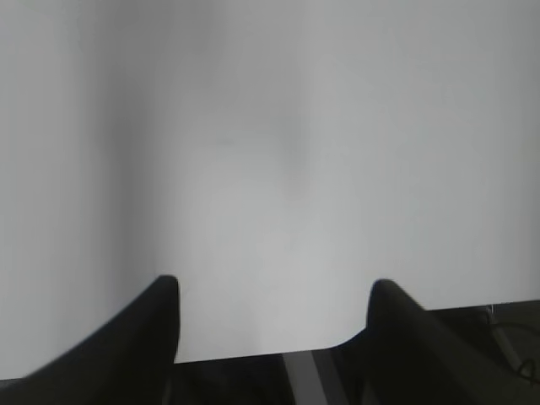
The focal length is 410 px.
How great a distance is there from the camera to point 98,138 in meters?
0.33

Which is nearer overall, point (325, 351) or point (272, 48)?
point (272, 48)

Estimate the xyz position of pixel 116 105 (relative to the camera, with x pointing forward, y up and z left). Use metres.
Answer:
(0.327, 0.066, 0.121)

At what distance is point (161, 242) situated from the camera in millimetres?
340

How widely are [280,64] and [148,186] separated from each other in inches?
5.63

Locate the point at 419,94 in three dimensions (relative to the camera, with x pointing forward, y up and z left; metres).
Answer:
(0.331, 0.074, -0.119)

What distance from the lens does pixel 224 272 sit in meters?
0.34

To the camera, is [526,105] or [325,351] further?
[325,351]

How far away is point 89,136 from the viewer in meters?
0.33

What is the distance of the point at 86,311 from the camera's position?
13.58 inches

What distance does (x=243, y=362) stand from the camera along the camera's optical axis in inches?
14.87

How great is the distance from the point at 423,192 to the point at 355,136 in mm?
73

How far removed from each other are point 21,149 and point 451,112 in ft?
1.12

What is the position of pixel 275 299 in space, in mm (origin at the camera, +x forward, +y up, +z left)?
(348, -92, -4)

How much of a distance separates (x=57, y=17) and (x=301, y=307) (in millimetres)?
298

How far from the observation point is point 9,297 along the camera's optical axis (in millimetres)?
342

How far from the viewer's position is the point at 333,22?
1.060 ft

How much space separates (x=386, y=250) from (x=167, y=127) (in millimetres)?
205

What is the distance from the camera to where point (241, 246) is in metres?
0.34

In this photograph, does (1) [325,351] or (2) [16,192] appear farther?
(1) [325,351]

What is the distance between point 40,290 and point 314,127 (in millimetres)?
259
